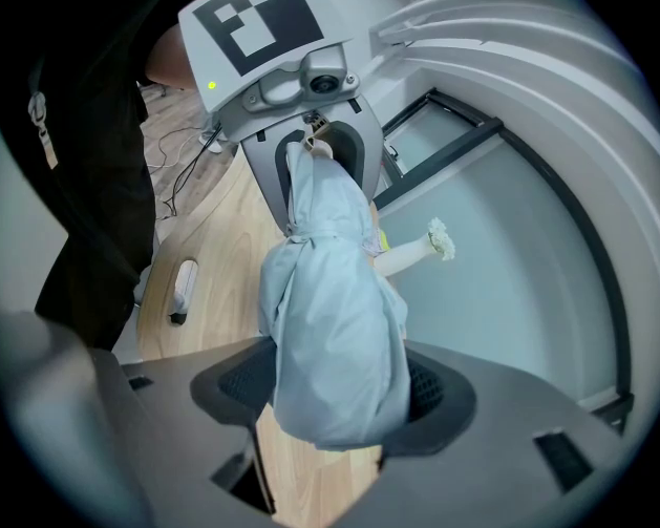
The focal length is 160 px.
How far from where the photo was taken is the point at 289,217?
0.395 feet

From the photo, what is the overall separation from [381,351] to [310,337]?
1.57 inches

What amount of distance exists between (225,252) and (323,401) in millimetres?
322

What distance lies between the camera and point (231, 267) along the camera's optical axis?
0.946 ft

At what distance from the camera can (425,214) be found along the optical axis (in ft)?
3.261

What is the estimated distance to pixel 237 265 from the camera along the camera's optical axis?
0.298m

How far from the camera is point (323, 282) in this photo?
9.7 centimetres

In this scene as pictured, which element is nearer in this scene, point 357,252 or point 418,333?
point 357,252

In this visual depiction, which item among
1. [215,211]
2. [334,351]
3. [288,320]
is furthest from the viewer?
[215,211]

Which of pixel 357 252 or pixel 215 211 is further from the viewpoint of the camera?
pixel 215 211

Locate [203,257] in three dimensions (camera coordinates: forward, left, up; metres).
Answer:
(0.255, 0.243, 0.011)

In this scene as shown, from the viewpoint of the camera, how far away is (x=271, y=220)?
0.390m

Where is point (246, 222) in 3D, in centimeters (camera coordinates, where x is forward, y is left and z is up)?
(34.1, 19.9, 9.9)

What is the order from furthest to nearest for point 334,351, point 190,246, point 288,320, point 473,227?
1. point 473,227
2. point 190,246
3. point 288,320
4. point 334,351

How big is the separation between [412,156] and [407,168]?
0.129 m

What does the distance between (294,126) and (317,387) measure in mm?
162

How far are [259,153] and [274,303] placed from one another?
11.0cm

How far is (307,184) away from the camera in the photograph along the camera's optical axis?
108mm

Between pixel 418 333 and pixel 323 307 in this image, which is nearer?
pixel 323 307

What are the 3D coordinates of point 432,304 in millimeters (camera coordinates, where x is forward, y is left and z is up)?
(831, -613, -248)

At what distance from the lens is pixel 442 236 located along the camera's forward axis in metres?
0.446

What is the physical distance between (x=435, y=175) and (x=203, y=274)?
55.64 inches

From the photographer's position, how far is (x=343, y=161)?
0.436ft
